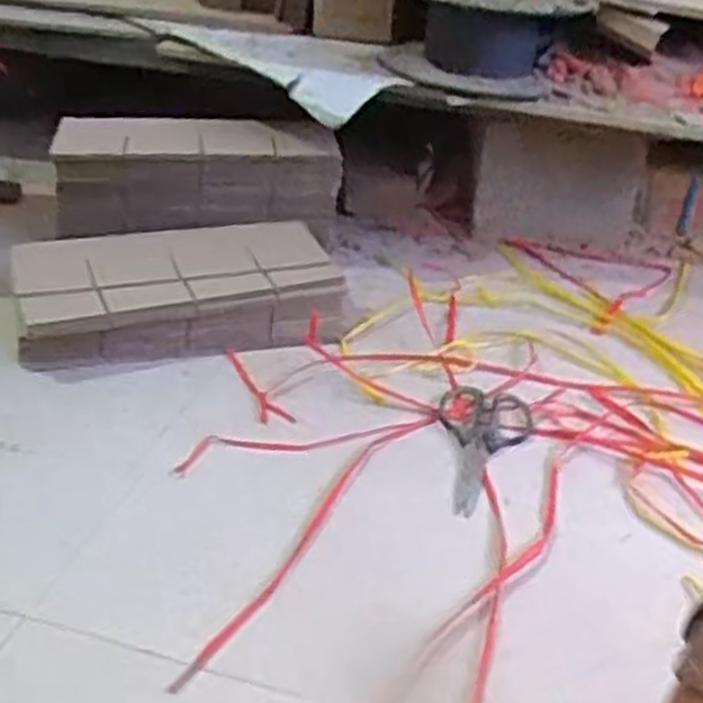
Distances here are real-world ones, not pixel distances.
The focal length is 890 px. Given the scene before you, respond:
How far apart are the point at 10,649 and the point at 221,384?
0.35 m

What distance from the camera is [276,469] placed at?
0.82 meters

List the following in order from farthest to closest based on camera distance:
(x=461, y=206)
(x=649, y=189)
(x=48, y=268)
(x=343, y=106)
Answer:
1. (x=461, y=206)
2. (x=649, y=189)
3. (x=343, y=106)
4. (x=48, y=268)

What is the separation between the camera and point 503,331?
1.04m

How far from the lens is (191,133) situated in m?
1.17

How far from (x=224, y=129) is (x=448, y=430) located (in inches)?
21.84

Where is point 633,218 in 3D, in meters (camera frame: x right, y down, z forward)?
(0.390, -0.184, 1.223)

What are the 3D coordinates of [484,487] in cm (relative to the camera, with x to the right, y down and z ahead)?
(11.9, 12.2, 80.0)

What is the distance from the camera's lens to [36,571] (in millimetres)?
690

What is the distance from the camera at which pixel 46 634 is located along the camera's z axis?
648 mm

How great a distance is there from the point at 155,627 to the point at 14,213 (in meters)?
0.79

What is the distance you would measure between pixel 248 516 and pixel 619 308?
572 millimetres

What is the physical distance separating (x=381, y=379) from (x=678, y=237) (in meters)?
0.55

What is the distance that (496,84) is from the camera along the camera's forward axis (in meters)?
1.09

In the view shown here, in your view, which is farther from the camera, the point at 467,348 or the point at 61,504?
the point at 467,348

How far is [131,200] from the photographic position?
1.05 meters

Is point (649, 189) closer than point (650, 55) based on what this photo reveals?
No

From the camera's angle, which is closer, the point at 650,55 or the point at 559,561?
the point at 559,561

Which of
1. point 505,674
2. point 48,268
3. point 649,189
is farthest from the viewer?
point 649,189

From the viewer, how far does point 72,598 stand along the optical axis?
0.68m

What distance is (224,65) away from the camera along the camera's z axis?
44.40 inches

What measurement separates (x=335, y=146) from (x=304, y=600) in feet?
2.02

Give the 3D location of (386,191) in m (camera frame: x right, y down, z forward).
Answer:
(0.049, -0.223, 1.246)
